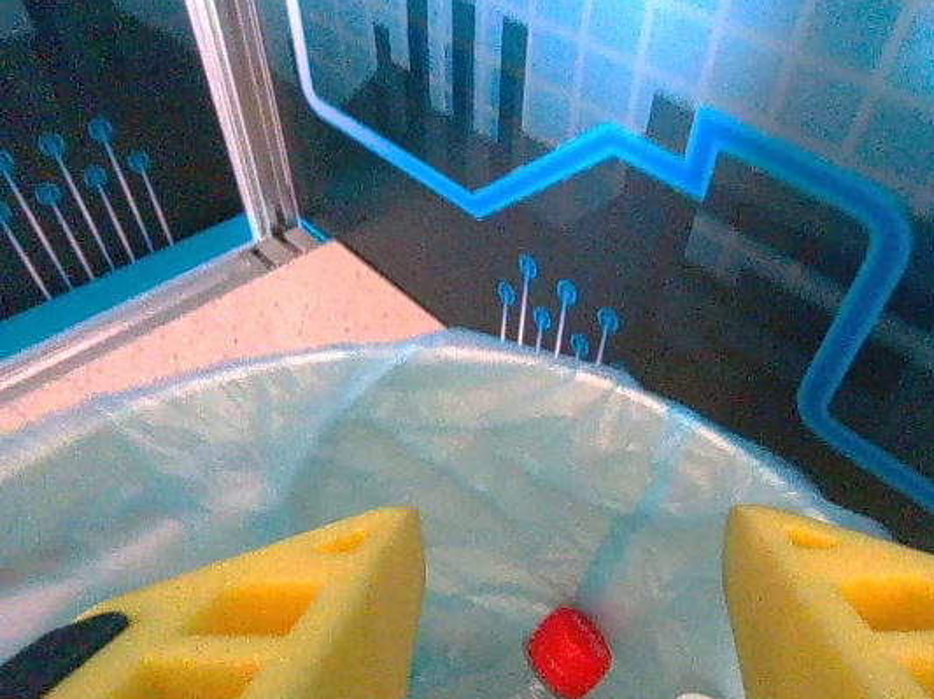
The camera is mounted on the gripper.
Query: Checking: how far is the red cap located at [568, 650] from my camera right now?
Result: 25.6cm.
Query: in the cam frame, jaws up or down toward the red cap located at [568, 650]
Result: Down.
